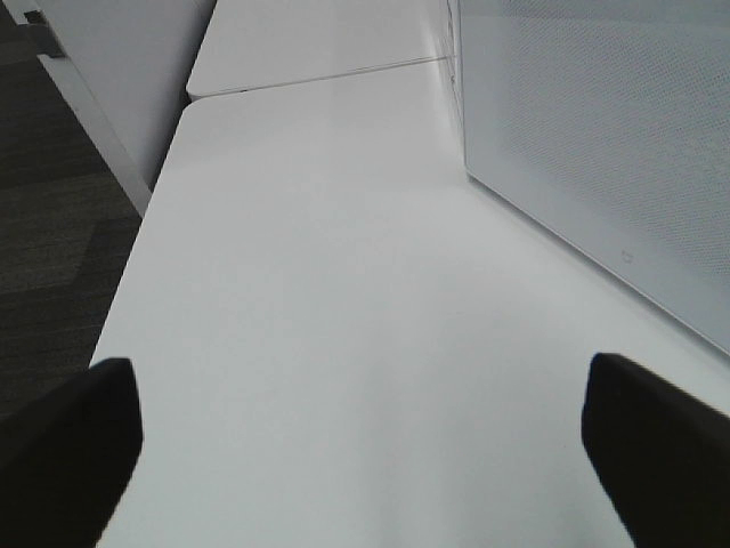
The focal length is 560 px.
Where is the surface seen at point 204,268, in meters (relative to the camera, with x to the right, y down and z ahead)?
(-0.144, 0.018, 0.514)

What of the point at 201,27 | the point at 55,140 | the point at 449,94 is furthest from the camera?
the point at 55,140

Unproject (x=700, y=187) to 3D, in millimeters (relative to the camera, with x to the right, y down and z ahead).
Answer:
(184, -33, 310)

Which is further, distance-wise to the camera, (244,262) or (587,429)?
(244,262)

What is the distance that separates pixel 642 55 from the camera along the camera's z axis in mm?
298

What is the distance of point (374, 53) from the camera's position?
0.713m

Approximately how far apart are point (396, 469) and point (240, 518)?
10.3 centimetres

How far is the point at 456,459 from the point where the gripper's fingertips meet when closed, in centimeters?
26.3

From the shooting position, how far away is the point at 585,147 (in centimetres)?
37.0

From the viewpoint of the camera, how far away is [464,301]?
43.5cm

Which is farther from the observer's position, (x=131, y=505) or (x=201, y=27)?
(x=201, y=27)

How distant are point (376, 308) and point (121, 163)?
34.4cm

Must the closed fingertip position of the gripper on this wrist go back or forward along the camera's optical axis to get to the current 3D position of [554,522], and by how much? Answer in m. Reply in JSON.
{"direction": "forward", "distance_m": 0.202}

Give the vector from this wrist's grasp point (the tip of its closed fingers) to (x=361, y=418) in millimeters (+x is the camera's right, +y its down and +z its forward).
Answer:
(-1, 84, 266)

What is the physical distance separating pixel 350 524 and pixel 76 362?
1.221m

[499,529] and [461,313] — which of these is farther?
[461,313]

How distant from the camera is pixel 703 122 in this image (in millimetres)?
288

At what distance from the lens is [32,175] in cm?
194.5

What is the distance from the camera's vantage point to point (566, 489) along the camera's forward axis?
333mm

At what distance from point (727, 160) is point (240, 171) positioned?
0.447m

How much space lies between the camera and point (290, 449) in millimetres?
382

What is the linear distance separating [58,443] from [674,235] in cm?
34.9

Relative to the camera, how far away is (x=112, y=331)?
1.589ft

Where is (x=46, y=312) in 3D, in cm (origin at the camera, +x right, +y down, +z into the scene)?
(-83.0, 16.5, 148.9)

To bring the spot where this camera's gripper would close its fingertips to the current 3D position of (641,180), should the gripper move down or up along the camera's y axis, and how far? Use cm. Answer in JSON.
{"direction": "up", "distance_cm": 7.3}

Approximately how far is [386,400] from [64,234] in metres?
1.594

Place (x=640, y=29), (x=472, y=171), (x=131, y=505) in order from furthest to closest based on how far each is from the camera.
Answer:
(x=472, y=171) > (x=131, y=505) > (x=640, y=29)
